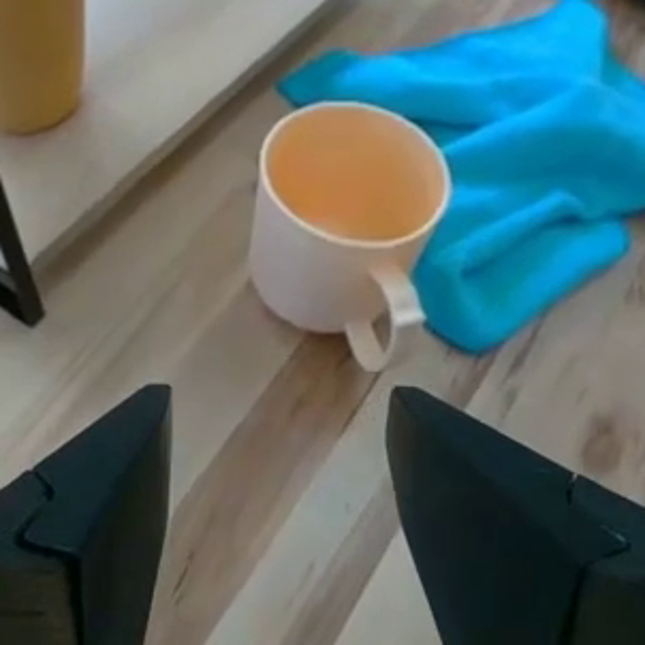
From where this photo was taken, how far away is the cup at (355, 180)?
Roughly 361 millimetres from the viewpoint.
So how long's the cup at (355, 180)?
close to 112 millimetres
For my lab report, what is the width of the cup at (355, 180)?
Roughly 76 millimetres.
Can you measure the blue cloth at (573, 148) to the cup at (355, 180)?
About 152 millimetres, straight-line.
